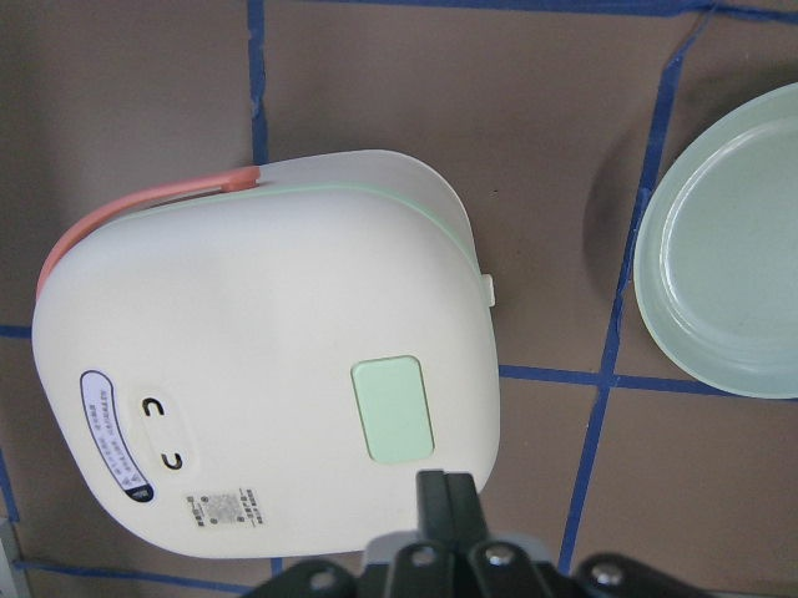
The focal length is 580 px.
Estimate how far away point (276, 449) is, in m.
0.224
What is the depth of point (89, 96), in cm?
36.7
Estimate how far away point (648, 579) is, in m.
0.103
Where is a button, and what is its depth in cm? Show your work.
Location: (389, 385)
Endpoints: (360, 416), (426, 403)
Size in pixels = √((426 − 360)² + (416 − 403)²) = 67 px
True size ≈ 2.5 cm
Depth = focal length × true size ÷ size in pixels = 580 × 2.5 ÷ 67 = 21.6 cm
